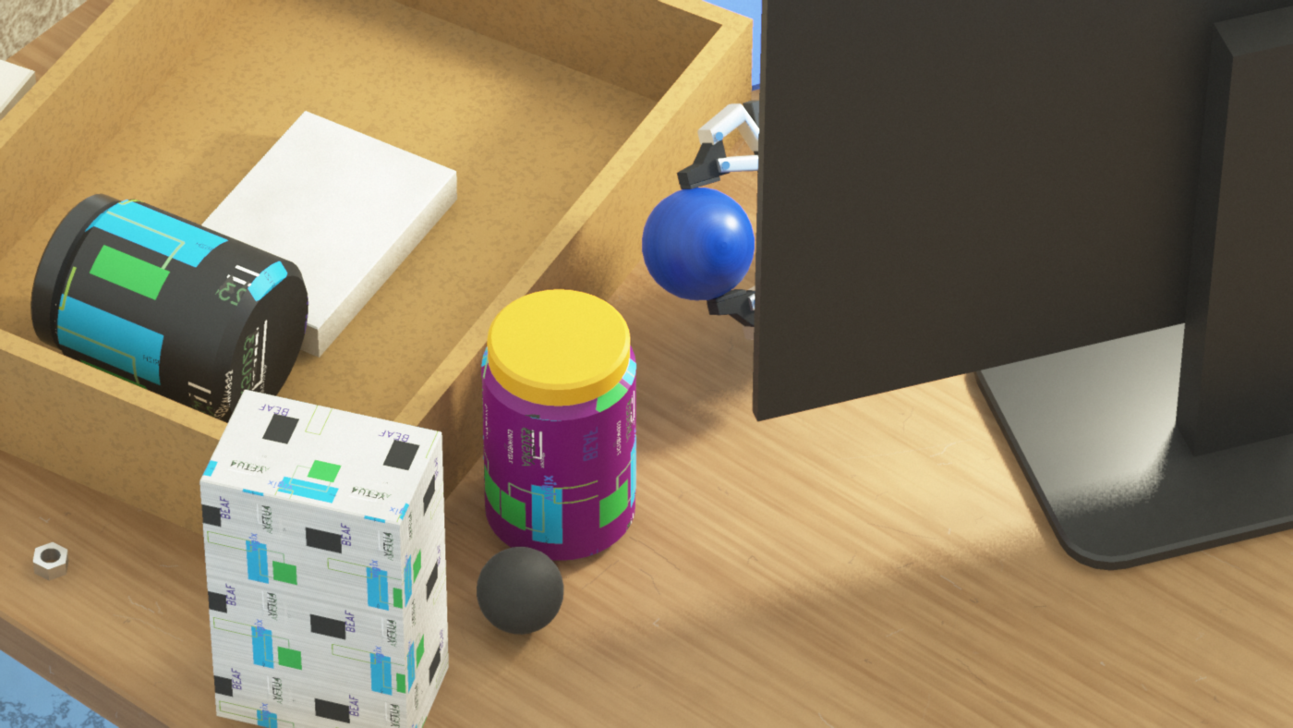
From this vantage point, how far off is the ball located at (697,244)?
2.93m.
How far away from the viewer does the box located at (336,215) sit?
3.07m.
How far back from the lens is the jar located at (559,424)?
2.86m.
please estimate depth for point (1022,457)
2.97m.
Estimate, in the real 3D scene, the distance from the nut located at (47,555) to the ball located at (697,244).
0.36m.
